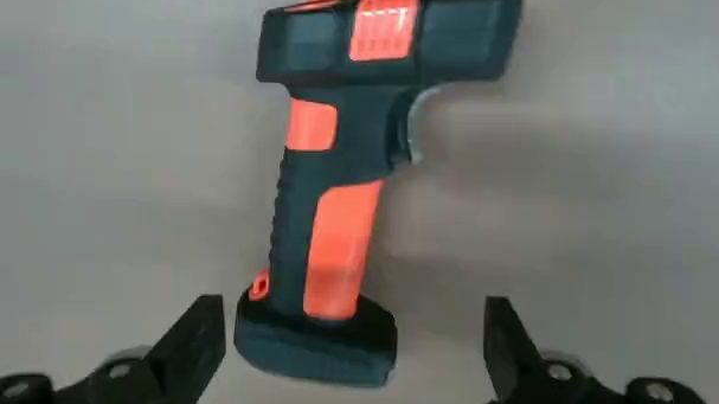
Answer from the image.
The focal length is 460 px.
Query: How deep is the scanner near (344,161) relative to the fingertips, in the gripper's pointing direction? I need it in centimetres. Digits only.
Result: 2.7
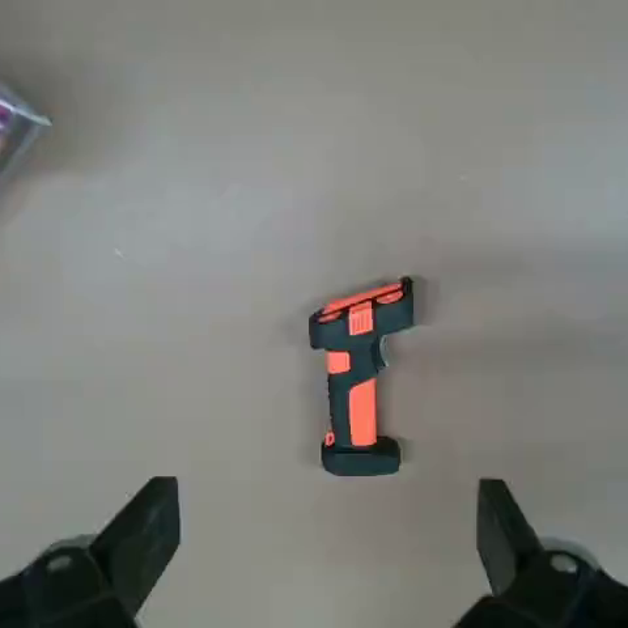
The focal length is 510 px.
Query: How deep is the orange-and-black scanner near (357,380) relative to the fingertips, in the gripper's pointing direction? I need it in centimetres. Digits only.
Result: 31.8
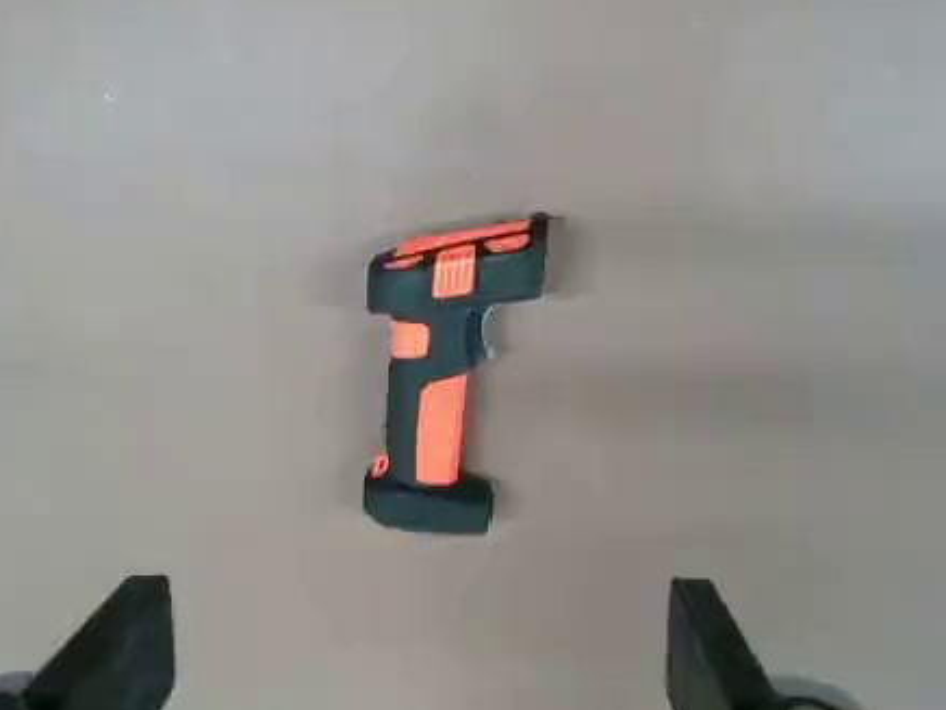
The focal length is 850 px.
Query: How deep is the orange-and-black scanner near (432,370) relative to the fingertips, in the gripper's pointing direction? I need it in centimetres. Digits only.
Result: 31.8
